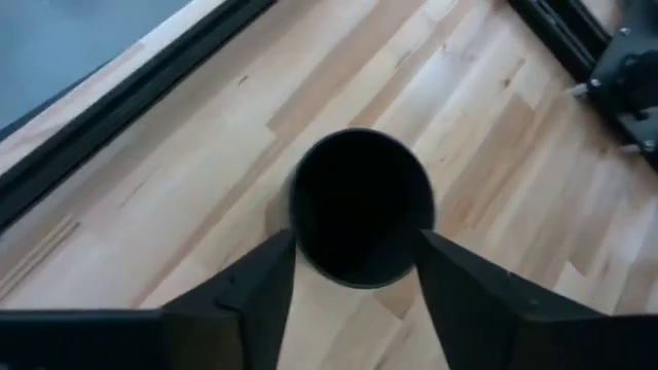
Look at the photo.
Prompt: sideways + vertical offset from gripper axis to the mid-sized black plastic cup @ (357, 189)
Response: right 7 mm, down 24 mm

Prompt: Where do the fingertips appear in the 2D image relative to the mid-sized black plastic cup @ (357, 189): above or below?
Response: below

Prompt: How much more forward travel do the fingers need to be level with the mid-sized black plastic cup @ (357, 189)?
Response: 120 mm

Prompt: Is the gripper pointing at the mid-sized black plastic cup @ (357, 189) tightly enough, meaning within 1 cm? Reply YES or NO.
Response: NO

